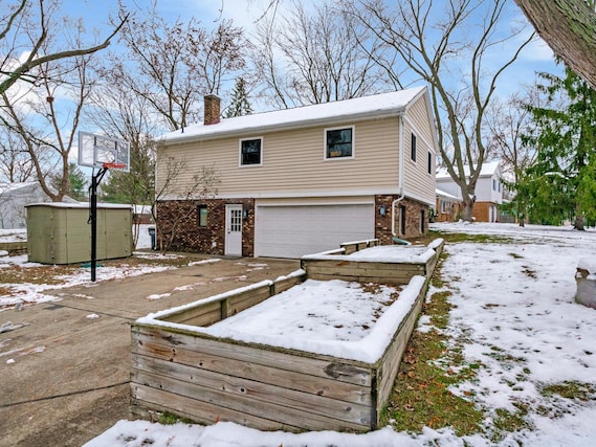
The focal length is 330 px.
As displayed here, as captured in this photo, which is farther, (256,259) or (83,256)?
(256,259)

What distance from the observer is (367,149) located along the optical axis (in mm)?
10364

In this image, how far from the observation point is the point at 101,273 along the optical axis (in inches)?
332

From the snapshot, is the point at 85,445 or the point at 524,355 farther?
the point at 524,355

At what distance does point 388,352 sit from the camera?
81.9 inches

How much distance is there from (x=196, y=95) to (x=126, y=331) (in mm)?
19392

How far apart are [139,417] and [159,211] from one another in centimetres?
1281

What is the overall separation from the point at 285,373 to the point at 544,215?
1800 centimetres

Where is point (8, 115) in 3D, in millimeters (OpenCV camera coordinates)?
(-14906, -5564, 17147)

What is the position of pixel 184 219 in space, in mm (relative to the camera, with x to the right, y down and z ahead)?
(-4636, -173, 13616)

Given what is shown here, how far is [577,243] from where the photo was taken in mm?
9402

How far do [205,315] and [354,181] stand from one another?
323 inches

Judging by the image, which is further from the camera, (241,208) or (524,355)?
(241,208)

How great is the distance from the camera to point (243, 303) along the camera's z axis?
11.8ft

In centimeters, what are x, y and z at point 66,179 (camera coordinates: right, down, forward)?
(-1398, -266, 2008)

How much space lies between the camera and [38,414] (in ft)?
8.45

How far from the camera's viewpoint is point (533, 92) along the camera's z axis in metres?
23.9

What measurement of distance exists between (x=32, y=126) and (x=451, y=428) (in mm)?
25843

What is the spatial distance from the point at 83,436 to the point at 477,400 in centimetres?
273

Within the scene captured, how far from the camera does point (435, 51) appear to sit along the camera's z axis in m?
19.6

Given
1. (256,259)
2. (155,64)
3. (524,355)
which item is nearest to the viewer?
(524,355)

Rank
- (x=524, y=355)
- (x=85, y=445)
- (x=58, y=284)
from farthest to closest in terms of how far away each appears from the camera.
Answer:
(x=58, y=284) → (x=524, y=355) → (x=85, y=445)

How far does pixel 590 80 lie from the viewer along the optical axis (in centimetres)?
304
